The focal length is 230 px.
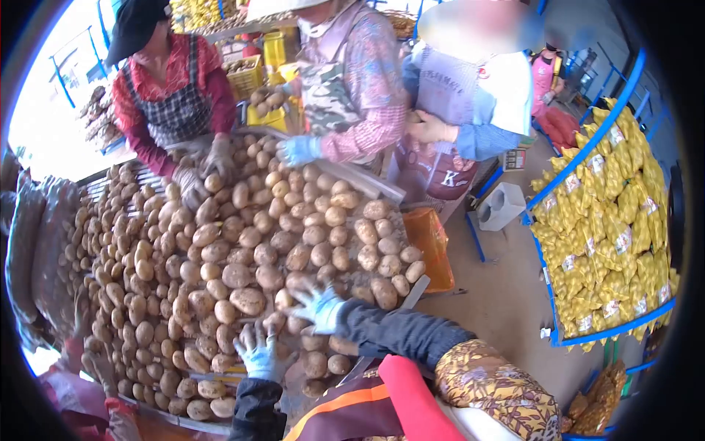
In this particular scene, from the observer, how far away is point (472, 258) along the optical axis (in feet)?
4.612

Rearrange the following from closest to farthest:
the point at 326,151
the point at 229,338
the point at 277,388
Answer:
the point at 277,388 < the point at 229,338 < the point at 326,151

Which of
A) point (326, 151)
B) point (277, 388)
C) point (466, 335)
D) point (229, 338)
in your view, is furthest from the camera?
point (326, 151)

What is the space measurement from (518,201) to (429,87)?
963 millimetres

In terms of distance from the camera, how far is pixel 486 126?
1.737 ft

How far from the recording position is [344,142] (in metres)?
0.569

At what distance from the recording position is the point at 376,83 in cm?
39.4

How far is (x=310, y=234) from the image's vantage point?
597mm

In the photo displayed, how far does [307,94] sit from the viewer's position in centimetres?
56.1

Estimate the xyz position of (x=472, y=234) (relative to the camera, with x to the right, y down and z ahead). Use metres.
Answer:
(0.931, 0.117, 1.420)

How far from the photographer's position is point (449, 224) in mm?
1612

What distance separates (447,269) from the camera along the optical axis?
676 mm

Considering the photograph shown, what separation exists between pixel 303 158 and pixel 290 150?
4.3 cm

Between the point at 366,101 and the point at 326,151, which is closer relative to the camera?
the point at 366,101

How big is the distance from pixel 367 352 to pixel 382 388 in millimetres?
156

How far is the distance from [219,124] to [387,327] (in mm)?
782

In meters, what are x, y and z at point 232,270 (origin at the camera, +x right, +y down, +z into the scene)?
(-0.277, 0.130, 0.509)

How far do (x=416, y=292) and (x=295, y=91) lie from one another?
0.818 meters

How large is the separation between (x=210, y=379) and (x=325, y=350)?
0.326 m

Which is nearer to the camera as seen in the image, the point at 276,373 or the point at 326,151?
the point at 276,373

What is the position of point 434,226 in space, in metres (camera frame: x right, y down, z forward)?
(0.322, 0.027, 0.744)

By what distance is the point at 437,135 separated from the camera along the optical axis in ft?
1.953

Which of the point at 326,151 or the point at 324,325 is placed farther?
the point at 326,151
